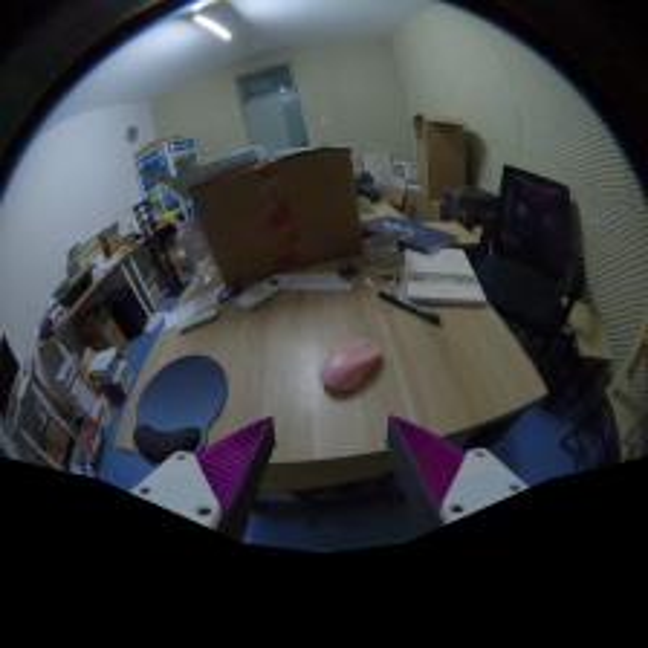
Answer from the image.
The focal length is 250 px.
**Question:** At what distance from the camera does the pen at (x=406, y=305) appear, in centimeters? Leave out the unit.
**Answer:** 48.4

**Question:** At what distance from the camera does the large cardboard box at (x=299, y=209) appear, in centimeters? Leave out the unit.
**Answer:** 59.2

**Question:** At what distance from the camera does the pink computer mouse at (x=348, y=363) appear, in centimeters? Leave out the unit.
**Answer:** 37.3

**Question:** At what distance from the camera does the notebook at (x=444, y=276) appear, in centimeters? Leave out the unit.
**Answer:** 53.2

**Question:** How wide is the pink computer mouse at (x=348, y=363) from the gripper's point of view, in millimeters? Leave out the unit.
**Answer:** 62

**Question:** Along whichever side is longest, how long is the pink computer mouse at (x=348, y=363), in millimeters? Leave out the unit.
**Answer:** 97

